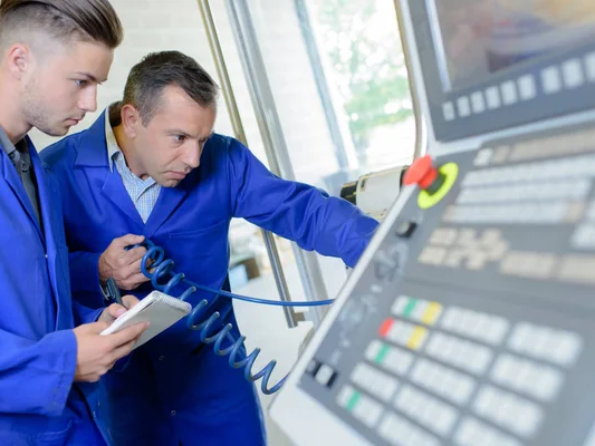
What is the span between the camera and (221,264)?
142 centimetres

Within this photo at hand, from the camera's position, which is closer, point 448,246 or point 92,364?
point 448,246

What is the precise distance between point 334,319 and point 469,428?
24 cm

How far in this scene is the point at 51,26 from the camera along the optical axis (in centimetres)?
102

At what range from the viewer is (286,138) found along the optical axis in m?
1.95

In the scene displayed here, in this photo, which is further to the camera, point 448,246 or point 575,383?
point 448,246

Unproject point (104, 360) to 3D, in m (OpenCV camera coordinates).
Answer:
(-0.32, 0.23, 0.86)

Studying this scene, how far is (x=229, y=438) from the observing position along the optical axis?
1.41 m

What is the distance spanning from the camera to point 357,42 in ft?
7.60

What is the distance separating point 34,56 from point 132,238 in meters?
0.44

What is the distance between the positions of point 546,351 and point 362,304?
0.75ft

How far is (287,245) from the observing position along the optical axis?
9.76 feet

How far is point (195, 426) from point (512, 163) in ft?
3.88

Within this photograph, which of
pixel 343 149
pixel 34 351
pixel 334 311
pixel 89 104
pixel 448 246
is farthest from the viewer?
pixel 343 149

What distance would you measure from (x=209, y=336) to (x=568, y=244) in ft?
3.66

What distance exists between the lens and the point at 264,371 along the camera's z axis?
1.12 m

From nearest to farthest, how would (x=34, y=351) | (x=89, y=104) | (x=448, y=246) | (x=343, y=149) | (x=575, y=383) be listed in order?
(x=575, y=383)
(x=448, y=246)
(x=34, y=351)
(x=89, y=104)
(x=343, y=149)

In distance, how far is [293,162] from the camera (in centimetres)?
195

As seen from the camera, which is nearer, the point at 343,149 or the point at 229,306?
the point at 229,306

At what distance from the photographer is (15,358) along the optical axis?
0.79 metres

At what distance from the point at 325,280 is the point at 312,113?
819mm

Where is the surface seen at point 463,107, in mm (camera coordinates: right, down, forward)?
(186, -129, 577)

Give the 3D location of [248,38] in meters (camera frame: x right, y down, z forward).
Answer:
(-0.17, -0.62, 1.74)
